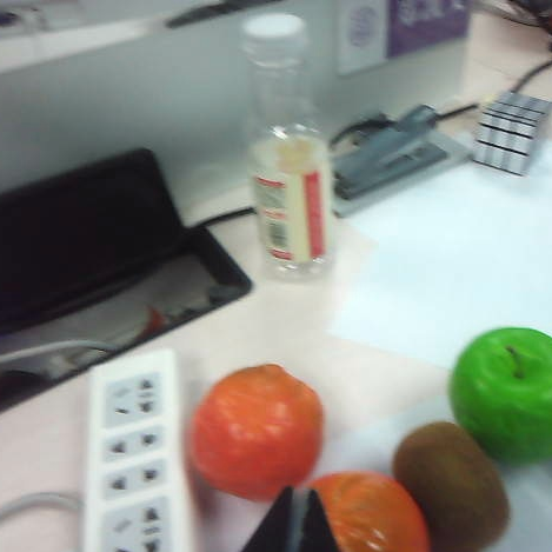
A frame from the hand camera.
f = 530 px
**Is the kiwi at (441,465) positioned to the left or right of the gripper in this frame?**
Right.

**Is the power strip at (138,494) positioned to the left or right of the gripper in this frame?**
Left.

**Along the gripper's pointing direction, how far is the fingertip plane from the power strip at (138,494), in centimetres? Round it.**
13 centimetres.

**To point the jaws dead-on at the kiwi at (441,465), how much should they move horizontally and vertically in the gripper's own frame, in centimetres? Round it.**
Right: 5 centimetres and down: 14 centimetres.

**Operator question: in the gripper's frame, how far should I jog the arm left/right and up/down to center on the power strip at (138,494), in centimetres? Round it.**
Left: 11 centimetres and down: 16 centimetres.

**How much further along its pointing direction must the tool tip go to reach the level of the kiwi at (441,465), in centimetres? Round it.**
13 centimetres.

